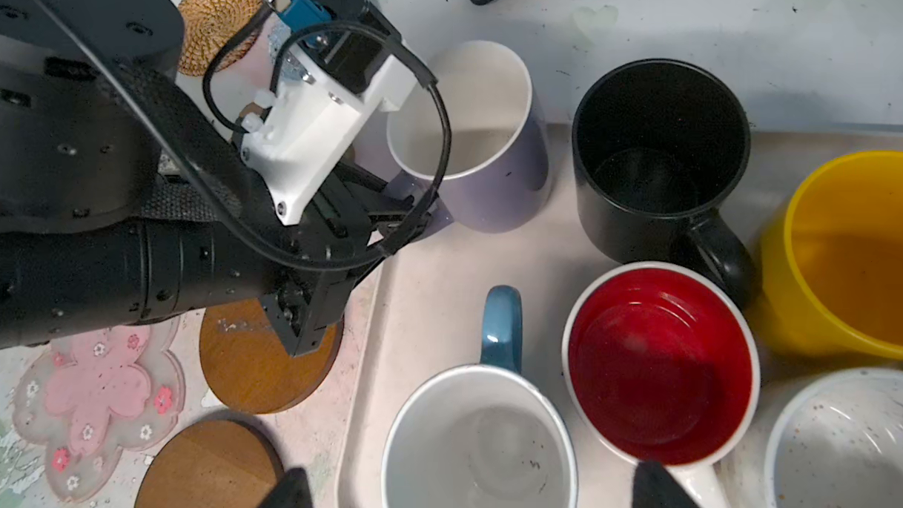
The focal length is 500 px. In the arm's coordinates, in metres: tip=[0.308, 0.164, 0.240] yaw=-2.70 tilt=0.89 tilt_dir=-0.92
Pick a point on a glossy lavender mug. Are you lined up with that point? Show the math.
Glossy lavender mug: at (494, 187)
Spot straight below the gripper: (555, 446)
Offset right in the picture ≈ -0.016 m
Offset up in the picture ≈ 0.120 m
Picture right, in the arm's axes = (cos(yaw), sin(yaw)) = (cos(-2.70), sin(-2.70)) = (-0.904, -0.427)
Picture up, in the arm's axes = (-sin(yaw), cos(yaw)) = (0.427, -0.904)
Move = offset right · picture right + offset up · picture up = -0.016 · (-0.904, -0.427) + 0.120 · (0.427, -0.904) = (0.066, -0.102) m
Goal = tip + move = (0.308, 0.164) + (0.066, -0.102) = (0.374, 0.062) m
Length of the move = √(0.066² + (-0.102)²) = 0.121 m
Lined up (within 0.02 m)? 0.121 ≥ 0.02, so no
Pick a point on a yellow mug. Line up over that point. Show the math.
Yellow mug: at (900, 265)
Spot straight below the gripper: (555, 446)
Offset right in the picture ≈ 0.186 m
Offset up in the picture ≈ 0.081 m
Picture right, in the arm's axes = (cos(yaw), sin(yaw)) = (cos(-2.70), sin(-2.70)) = (-0.904, -0.427)
Picture up, in the arm's axes = (-sin(yaw), cos(yaw)) = (0.427, -0.904)
Move = offset right · picture right + offset up · picture up = 0.186 · (-0.904, -0.427) + 0.081 · (0.427, -0.904) = (-0.134, -0.153) m
Goal = tip + move = (0.308, 0.164) + (-0.134, -0.153) = (0.174, 0.011) m
Length of the move = √((-0.134)² + (-0.153)²) = 0.203 m
Lined up to begin with (within 0.02 m)? 0.203 ≥ 0.02, so no
